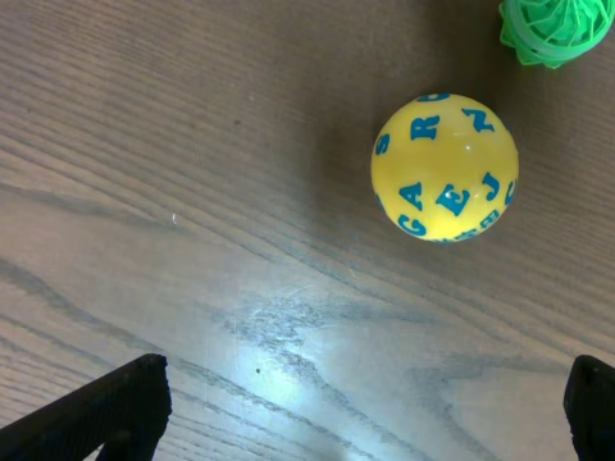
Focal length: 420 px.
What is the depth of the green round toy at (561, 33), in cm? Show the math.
Real size ≈ 4.9 cm
Opposite edges: (501, 33), (606, 33)
Size in the image = 606 - 501 = 105 px
Depth = focal length · real size / size in the image = 420 · 4.9 / 105 = 19.6 cm
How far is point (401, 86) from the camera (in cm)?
22.2
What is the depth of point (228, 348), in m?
0.229
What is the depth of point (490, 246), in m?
0.227
